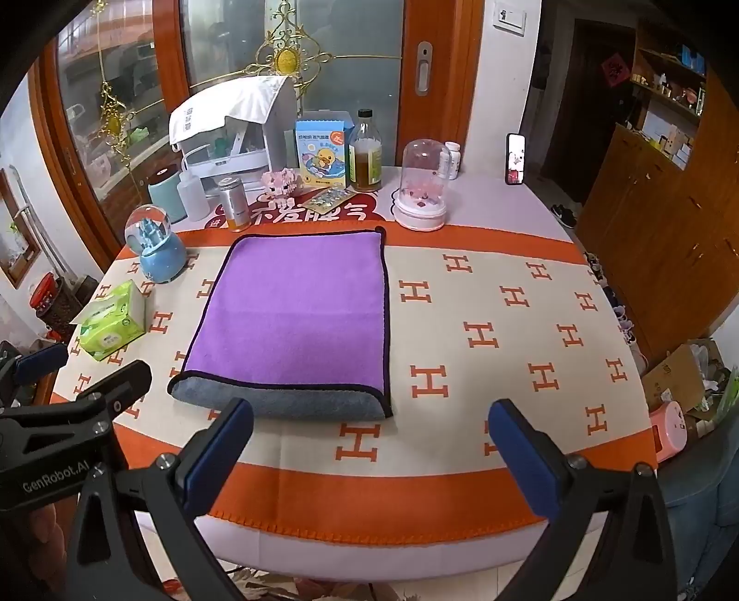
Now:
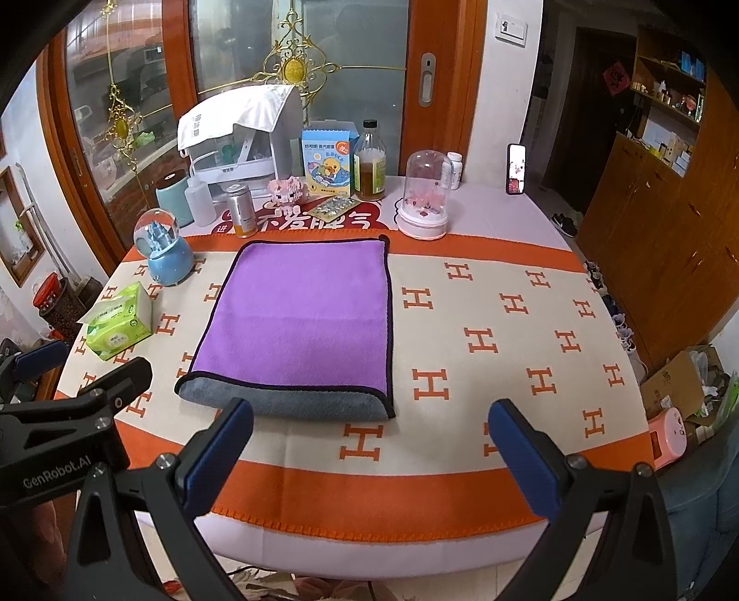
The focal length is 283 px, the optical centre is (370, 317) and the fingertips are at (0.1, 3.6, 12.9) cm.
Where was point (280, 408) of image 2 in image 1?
[273, 408]
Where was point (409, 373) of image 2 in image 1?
[407, 370]
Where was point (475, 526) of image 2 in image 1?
[475, 527]
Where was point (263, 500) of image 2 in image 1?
[259, 503]
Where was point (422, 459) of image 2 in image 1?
[420, 459]
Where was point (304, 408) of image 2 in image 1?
[297, 408]
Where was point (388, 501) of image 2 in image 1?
[386, 502]
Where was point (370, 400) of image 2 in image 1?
[366, 399]
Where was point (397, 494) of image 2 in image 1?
[395, 495]
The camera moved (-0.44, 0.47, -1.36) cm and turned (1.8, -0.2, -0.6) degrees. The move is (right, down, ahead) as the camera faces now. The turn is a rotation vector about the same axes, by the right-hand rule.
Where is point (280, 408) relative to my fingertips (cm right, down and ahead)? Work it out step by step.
Match in image 1: (273, 408)
Lens distortion: small
With the camera's turn undone = (273, 408) rotated by (-1.8, 0.2, 0.6) degrees = (272, 417)
Shift in y = 417 - 408 = 9 px, too small to triangulate
Depth ~ 31.8 cm
Right of the camera ~ -10.9 cm
Down from the camera ~ 11.0 cm
Offset = (right, down, depth) - fingertips = (-10.9, 11.0, 31.8) - (0.1, 3.6, 12.9) = (-11.0, 7.4, 18.9) cm
If I closed now, would that point be between the fingertips? no
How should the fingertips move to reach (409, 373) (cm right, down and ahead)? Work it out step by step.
Match in image 1: (407, 370)
Lens distortion: small
With the camera's turn undone = (407, 370) rotated by (-1.8, 0.2, 0.6) degrees = (408, 380)
Shift in y = 380 - 373 = 7 px, too small to triangulate
Depth ~ 37.1 cm
Right of the camera ~ 5.3 cm
Down from the camera ~ 7.5 cm
Offset = (right, down, depth) - fingertips = (5.3, 7.5, 37.1) - (0.1, 3.6, 12.9) = (5.2, 3.9, 24.2) cm
If I closed now, would that point be between the fingertips? no
